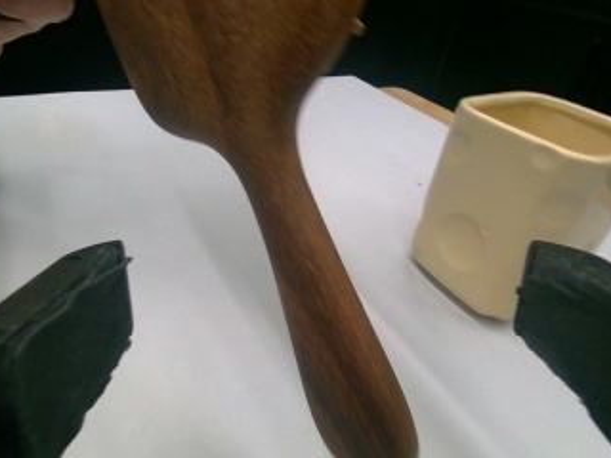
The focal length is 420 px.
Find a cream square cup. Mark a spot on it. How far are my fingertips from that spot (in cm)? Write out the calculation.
Where the fingertips would meet: pixel (320, 252), depth ≈ 11.2 cm
Cream square cup: pixel (545, 165), depth ≈ 18.6 cm
Ahead = object depth - fingertip depth = 18.6 - 11.2 = 7.4 cm
Right of the fingertips ≈ 10.7 cm
Down from the fingertips ≈ -3.5 cm
Total distance = sqrt(ahead^2 + right^2 + down^2) = sqrt(7.4^2 + 10.7^2 + (-3.5)^2) = 13.5 cm
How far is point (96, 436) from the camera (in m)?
0.170
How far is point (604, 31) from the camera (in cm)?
106.9
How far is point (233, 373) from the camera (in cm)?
20.0
